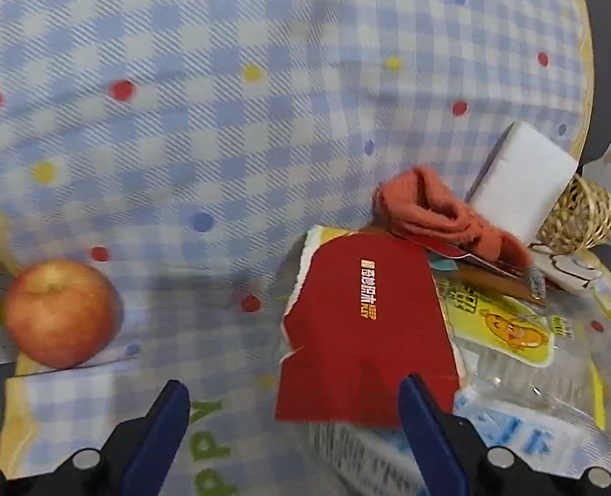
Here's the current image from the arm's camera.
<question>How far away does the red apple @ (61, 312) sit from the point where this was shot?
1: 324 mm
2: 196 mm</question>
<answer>2</answer>
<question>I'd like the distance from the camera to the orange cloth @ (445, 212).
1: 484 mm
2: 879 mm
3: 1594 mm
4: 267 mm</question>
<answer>4</answer>
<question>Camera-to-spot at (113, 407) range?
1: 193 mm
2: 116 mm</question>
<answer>1</answer>
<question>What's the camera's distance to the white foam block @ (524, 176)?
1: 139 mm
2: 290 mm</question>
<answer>2</answer>
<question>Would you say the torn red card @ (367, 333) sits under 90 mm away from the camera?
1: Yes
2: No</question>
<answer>2</answer>
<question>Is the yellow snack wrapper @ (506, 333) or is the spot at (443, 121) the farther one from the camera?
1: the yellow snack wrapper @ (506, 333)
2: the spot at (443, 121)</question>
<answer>2</answer>
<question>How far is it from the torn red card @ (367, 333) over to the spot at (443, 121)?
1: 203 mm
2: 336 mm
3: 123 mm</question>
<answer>1</answer>
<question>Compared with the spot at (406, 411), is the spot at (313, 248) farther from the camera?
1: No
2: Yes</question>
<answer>2</answer>
